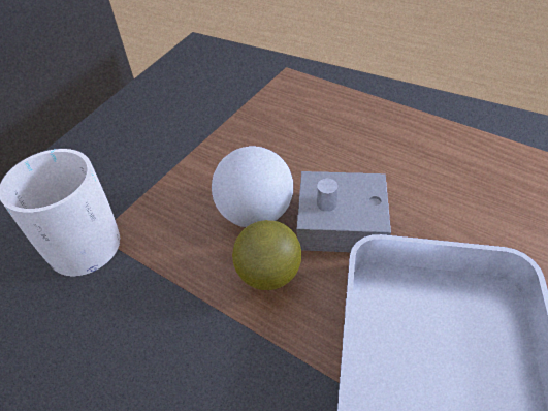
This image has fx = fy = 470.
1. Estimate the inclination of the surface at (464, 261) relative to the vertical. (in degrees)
0°
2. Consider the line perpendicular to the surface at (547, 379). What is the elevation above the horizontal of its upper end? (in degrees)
0°
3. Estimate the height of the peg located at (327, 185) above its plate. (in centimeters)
2.3 centimetres
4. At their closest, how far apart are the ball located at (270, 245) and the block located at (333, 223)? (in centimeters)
0.6 centimetres
